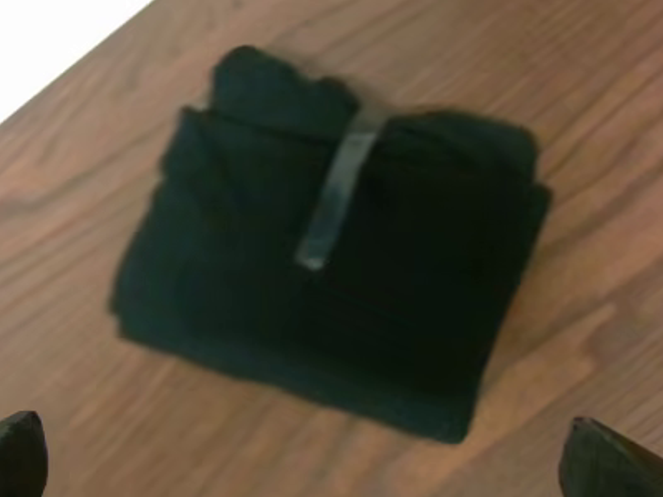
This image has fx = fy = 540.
From the viewpoint of this photo, pixel (575, 275) is 22.6 cm away.
From where the picture was taken, pixel (266, 265) is about 21.8 cm away.
Straight-line distance, pixel (428, 332) to pixel (398, 219): 4.6 cm.
